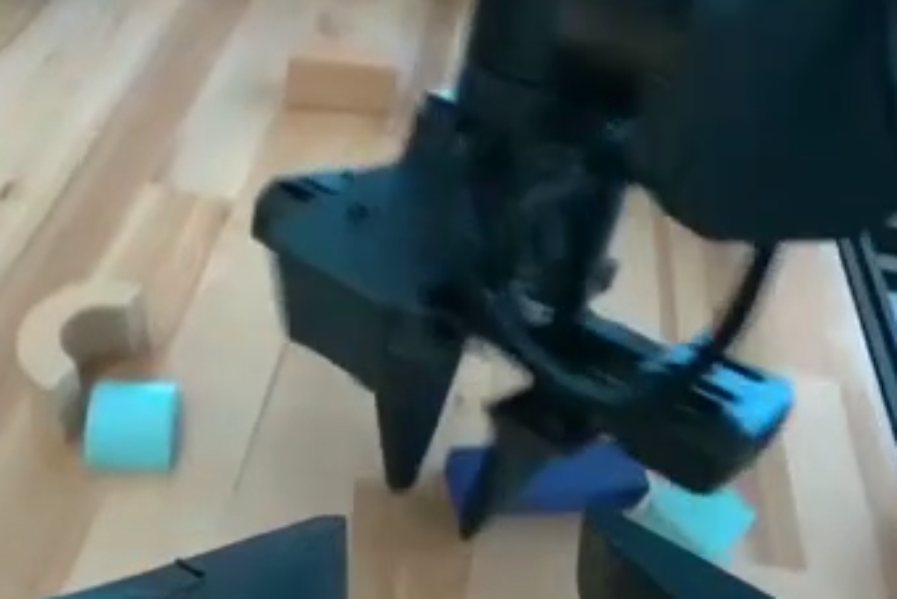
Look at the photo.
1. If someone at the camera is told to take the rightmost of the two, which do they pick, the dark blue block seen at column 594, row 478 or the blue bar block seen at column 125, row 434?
the dark blue block
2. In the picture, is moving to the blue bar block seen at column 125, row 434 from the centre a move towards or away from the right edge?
away from
